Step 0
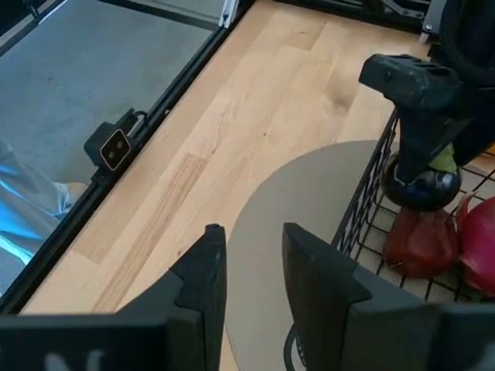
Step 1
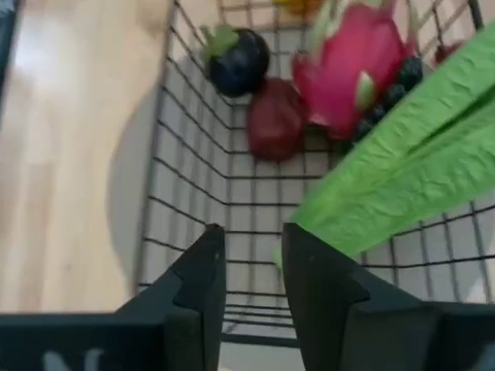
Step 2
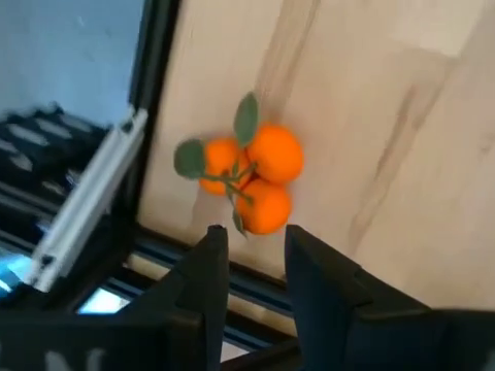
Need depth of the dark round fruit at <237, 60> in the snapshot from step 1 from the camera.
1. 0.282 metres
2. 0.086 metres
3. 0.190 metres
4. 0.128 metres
1. 0.282 metres

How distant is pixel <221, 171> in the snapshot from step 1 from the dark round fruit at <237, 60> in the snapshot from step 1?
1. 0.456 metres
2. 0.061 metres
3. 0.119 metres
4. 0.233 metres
3. 0.119 metres

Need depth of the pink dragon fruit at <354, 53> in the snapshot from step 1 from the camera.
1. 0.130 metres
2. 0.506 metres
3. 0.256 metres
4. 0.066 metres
3. 0.256 metres

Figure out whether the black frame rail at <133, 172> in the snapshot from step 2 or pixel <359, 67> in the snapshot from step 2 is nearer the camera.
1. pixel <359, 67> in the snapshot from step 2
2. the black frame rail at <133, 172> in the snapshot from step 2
1. pixel <359, 67> in the snapshot from step 2

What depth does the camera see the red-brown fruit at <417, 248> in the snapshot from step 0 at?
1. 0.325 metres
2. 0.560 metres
1. 0.325 metres

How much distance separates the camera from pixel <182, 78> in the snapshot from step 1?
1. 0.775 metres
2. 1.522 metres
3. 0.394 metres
3. 0.394 metres

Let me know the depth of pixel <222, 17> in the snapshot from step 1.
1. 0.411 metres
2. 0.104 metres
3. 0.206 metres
1. 0.411 metres

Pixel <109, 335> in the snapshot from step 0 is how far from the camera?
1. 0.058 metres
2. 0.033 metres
2. 0.033 metres

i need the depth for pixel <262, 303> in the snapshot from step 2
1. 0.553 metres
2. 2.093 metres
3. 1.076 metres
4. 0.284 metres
4. 0.284 metres

